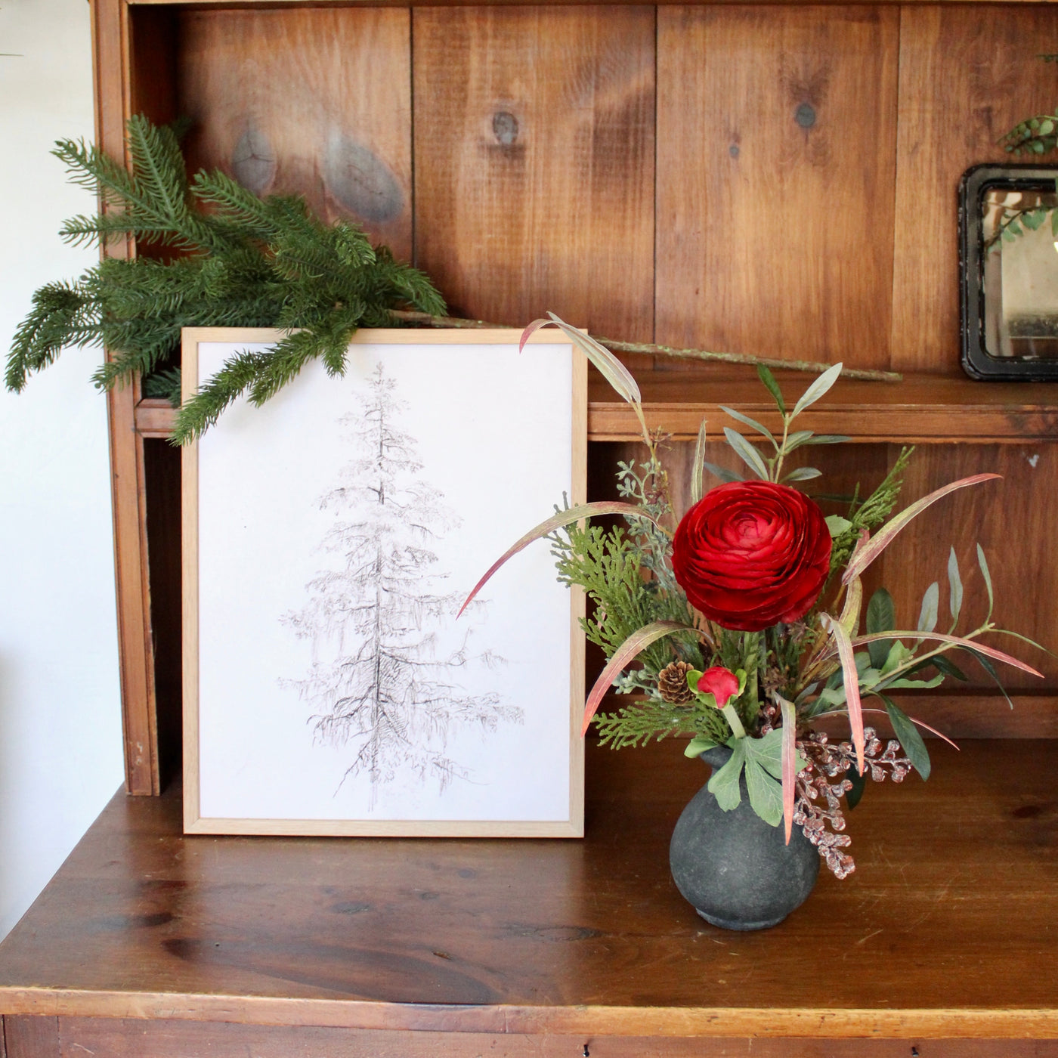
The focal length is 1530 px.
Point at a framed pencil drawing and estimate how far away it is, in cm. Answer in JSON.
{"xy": [385, 592], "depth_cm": 114.3}
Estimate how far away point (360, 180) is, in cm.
122.9
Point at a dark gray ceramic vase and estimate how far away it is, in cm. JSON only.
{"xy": [738, 860], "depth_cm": 101.6}
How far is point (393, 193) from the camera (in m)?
1.23
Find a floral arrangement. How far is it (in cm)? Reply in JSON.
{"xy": [756, 619], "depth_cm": 93.1}
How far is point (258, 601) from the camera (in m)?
1.15
